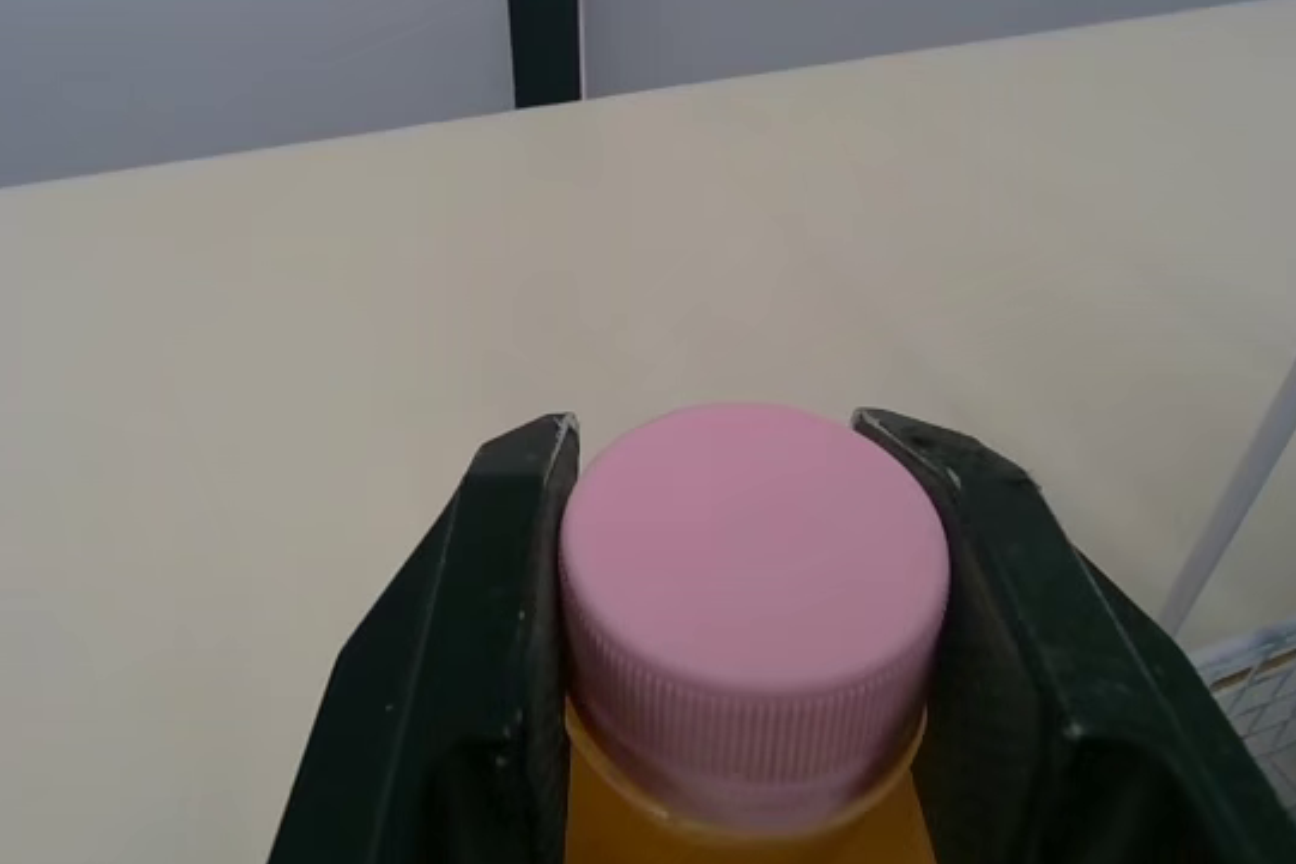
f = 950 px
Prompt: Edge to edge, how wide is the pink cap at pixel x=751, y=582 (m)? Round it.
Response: 0.03 m

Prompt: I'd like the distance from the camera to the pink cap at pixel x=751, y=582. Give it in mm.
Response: 70 mm

